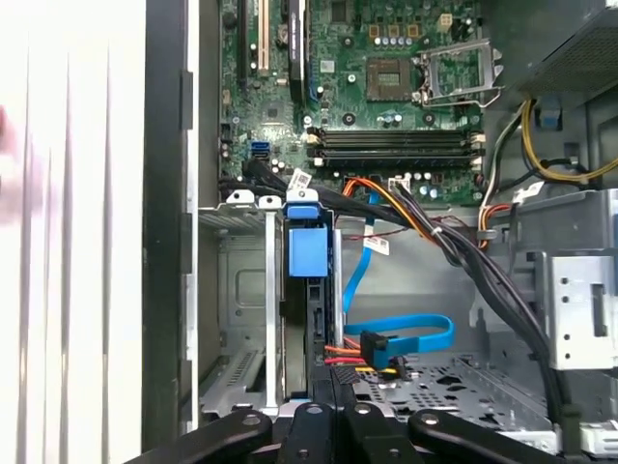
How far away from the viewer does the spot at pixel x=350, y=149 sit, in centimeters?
35.0 centimeters.
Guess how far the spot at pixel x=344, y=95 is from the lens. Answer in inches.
14.1 inches.
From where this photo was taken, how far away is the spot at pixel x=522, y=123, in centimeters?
33.8 centimeters.
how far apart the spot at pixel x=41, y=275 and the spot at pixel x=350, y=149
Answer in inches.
12.6 inches.
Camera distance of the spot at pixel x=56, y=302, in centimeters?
36.5 centimeters.
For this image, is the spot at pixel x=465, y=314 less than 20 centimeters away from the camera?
No.
